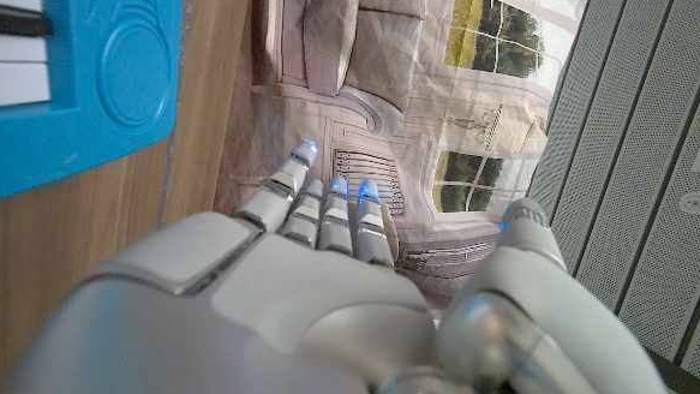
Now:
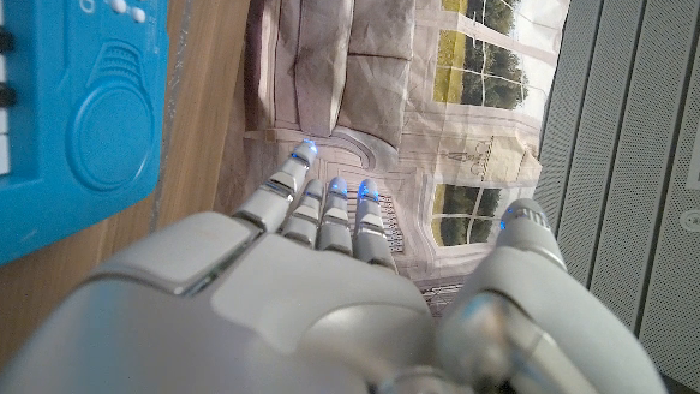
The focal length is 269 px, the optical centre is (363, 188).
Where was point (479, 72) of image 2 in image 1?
[494, 36]
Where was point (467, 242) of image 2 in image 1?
[466, 209]
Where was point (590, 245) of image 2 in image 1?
[587, 221]
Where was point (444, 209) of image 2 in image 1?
[446, 176]
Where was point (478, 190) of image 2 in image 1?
[481, 159]
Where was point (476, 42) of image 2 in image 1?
[494, 2]
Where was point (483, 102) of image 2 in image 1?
[495, 68]
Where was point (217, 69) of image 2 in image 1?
[225, 17]
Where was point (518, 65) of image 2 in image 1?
[535, 30]
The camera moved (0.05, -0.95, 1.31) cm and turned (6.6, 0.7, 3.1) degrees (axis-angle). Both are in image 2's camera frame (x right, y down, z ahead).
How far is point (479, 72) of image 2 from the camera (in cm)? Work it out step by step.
Same point in image 1: (494, 36)
Lens distortion: small, but non-square pixels can throw off triangulation
Estimated depth ≈ 64.2 cm
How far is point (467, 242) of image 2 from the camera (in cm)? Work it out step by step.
Same point in image 1: (466, 209)
Lens distortion: small
Corrected for the turn = (466, 209) rotated by (-6.6, -0.7, -3.1) degrees = (466, 235)
Shift in y = 235 - 242 = -7 px, too small to triangulate
Estimated depth ≈ 75.6 cm
